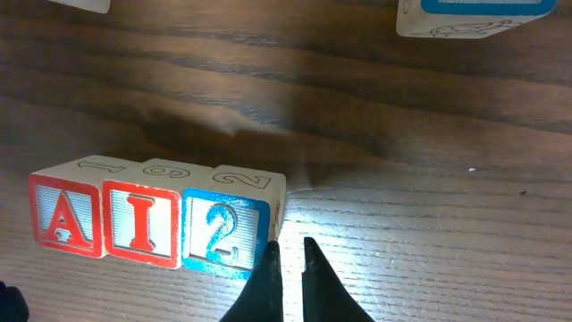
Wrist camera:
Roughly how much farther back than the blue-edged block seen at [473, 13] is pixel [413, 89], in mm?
The camera's distance to pixel [413, 89] is greater than its distance to the blue-edged block seen at [473, 13] by 33 mm.
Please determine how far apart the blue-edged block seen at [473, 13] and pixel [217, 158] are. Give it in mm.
Straight-line distance, the blue-edged block seen at [473, 13] to pixel [217, 158]: 96 mm.
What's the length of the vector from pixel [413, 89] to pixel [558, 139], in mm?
A string stretched from pixel [413, 89] to pixel [558, 139] would measure 52 mm.
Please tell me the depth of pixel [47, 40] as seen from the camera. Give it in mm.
The photo places pixel [47, 40] at a depth of 121 mm.
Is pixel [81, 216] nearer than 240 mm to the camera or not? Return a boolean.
true
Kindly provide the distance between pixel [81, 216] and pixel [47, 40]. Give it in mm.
A string stretched from pixel [81, 216] to pixel [47, 40] would measure 78 mm.
